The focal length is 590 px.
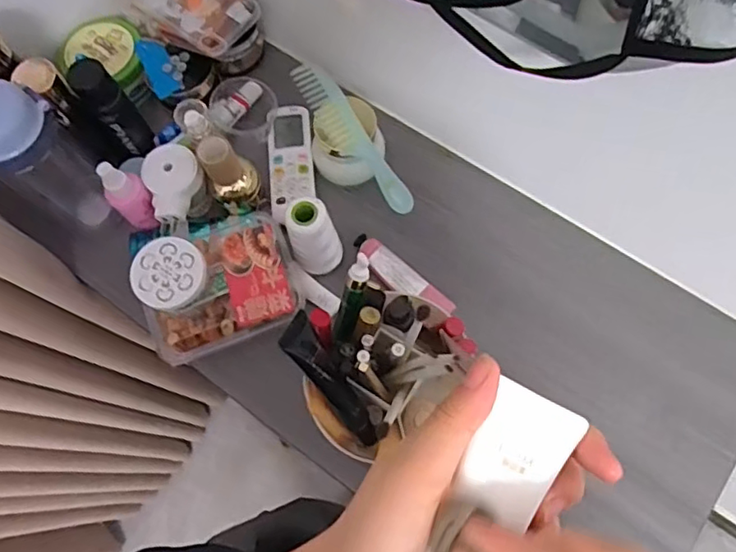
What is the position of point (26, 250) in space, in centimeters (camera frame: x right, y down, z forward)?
(-34.0, -2.5, 58.7)

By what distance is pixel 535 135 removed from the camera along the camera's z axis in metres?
1.379

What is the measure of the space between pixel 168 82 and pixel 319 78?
0.553ft

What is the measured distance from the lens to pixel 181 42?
2.043 ft

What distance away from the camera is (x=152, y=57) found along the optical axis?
0.653 metres

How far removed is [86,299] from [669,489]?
2.095 feet

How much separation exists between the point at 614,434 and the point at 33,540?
90.2cm

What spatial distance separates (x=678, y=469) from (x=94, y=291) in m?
0.631

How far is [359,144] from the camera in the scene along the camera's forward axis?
59.5 cm

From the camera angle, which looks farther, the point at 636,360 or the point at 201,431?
the point at 201,431

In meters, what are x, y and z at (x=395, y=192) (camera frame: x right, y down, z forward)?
(0.026, -0.080, 0.566)

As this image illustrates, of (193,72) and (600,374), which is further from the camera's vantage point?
(193,72)

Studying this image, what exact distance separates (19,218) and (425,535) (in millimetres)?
638

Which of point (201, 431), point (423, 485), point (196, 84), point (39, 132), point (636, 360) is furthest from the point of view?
point (201, 431)

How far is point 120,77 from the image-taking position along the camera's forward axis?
2.164 feet

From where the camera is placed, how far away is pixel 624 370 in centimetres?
58.9

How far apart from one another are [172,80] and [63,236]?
0.692ft

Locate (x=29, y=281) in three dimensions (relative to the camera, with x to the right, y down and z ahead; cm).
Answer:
(-35.4, 0.6, 61.7)

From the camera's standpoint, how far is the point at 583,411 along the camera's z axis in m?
0.587

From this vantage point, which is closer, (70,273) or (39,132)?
(39,132)

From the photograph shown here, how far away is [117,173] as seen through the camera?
21.66 inches

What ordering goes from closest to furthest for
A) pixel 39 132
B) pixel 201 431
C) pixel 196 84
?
1. pixel 39 132
2. pixel 196 84
3. pixel 201 431

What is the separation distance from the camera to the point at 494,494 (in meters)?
0.223
